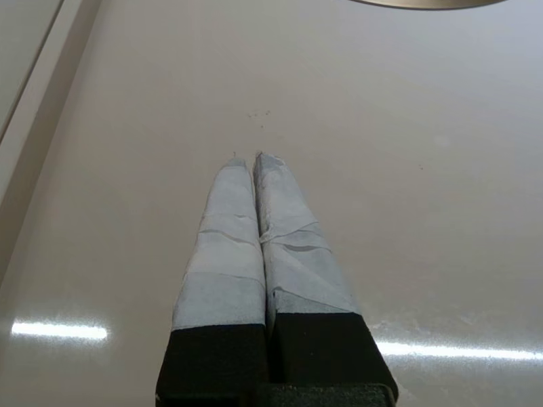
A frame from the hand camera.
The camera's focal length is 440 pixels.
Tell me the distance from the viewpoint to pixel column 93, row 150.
The depth is 11.2 in.
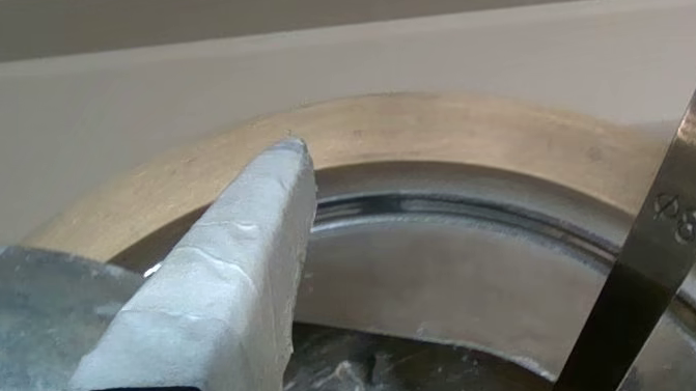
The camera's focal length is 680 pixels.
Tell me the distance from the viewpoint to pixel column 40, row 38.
The depth is 12.2 in.
